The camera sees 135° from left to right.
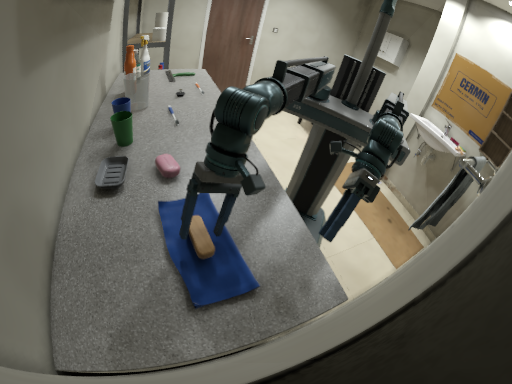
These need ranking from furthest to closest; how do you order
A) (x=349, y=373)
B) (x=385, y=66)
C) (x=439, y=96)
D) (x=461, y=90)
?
(x=385, y=66), (x=439, y=96), (x=461, y=90), (x=349, y=373)

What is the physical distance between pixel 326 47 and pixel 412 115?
8.304 ft

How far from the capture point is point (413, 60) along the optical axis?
7.881 feet

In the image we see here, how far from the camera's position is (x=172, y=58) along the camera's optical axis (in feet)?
8.52

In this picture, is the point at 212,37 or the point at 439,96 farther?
the point at 212,37

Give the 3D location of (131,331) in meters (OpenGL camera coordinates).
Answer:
(-0.217, -0.243, -0.281)

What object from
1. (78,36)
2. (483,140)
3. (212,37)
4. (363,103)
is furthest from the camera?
(212,37)

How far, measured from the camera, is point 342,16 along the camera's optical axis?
281.8 centimetres

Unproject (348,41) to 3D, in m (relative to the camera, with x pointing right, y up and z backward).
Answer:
(1.792, 2.916, -3.254)

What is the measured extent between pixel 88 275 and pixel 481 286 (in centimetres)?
81.4

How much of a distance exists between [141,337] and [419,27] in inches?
173.18

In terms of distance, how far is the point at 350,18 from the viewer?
9.426ft

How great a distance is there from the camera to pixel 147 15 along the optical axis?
1973mm

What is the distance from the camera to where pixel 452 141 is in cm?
152.8

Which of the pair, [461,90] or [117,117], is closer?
[117,117]

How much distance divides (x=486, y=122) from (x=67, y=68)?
289.3 cm

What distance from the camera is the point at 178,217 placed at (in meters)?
0.47

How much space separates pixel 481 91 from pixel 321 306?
250.3cm

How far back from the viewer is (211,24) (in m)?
2.42

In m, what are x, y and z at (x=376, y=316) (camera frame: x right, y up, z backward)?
(0.012, -0.012, -0.017)

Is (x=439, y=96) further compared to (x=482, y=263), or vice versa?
(x=439, y=96)

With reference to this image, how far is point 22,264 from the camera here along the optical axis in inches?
7.93

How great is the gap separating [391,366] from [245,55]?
370.2 cm
